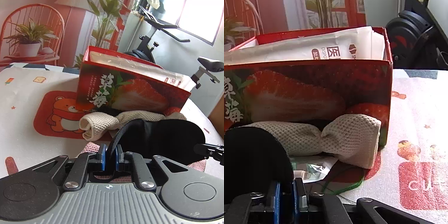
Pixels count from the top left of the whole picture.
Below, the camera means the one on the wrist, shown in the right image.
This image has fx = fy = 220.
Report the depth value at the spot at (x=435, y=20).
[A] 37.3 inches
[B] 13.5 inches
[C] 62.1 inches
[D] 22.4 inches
A
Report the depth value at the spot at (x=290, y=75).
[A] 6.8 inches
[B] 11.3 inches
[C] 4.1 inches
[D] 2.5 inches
B
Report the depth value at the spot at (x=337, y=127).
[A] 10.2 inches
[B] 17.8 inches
A
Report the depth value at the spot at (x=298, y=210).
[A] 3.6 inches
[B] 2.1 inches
A
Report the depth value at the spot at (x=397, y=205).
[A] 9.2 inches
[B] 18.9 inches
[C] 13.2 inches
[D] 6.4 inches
A
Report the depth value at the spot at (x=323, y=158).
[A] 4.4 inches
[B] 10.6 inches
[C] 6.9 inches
B
